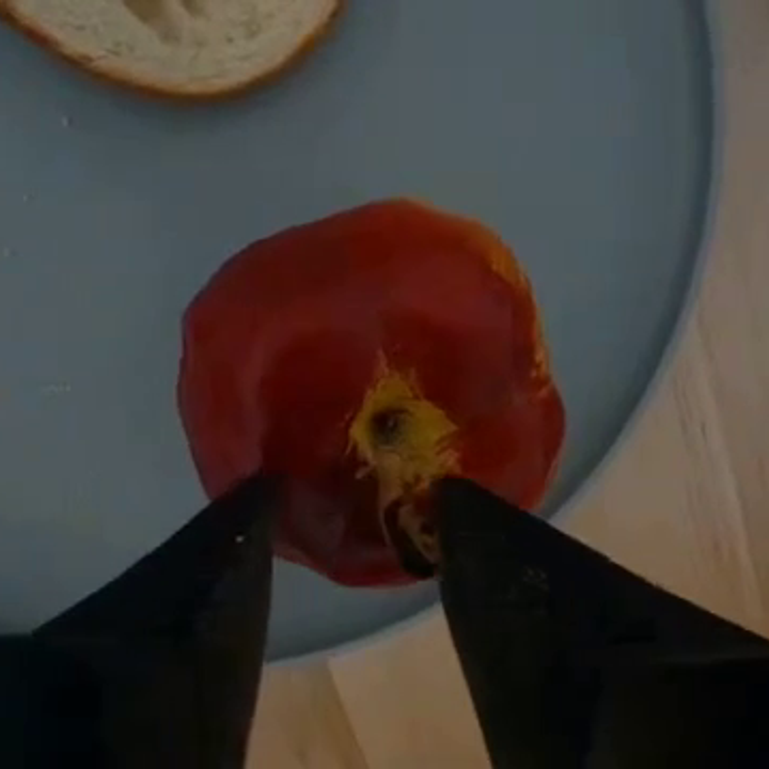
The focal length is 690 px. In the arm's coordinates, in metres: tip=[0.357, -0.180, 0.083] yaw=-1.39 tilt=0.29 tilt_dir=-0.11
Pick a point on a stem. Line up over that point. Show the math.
Stem: at (402, 513)
Where the gripper would land: (360, 505)
Offset right in the picture ~ 0.008 m
Offset up in the picture ~ -0.001 m
Picture right, in the arm's axes = (cos(yaw), sin(yaw)) = (cos(-1.39), sin(-1.39)) = (0.180, -0.984)
Picture up, in the arm's axes = (-sin(yaw), cos(yaw)) = (0.984, 0.180)
Move = offset right * picture right + offset up * picture up = 0.008 * (0.180, -0.984) + (-0.001) * (0.984, 0.180) = (0.000, -0.008) m
Goal = tip + move = (0.357, -0.180) + (0.000, -0.008) = (0.357, -0.188) m
Length of the move = sqrt(0.000**2 + (-0.008)**2) = 0.008 m
Lined up to begin with (within 0.02 m)? 0.008 < 0.02, so yes
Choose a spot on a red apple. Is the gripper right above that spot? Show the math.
Red apple: at (359, 385)
Where the gripper would land: (360, 505)
Offset right in the picture ~ 0.000 m
Offset up in the picture ~ 0.020 m
Picture right, in the arm's axes = (cos(yaw), sin(yaw)) = (cos(-1.39), sin(-1.39)) = (0.180, -0.984)
Picture up, in the arm's axes = (-sin(yaw), cos(yaw)) = (0.984, 0.180)
Move = offset right * picture right + offset up * picture up = 0.000 * (0.180, -0.984) + 0.020 * (0.984, 0.180) = (0.020, 0.004) m
Goal = tip + move = (0.357, -0.180) + (0.020, 0.004) = (0.377, -0.176) m
Length of the move = sqrt(0.020**2 + 0.004**2) = 0.02040 m
Lined up (within 0.02 m)? 0.02040 >= 0.02, so no
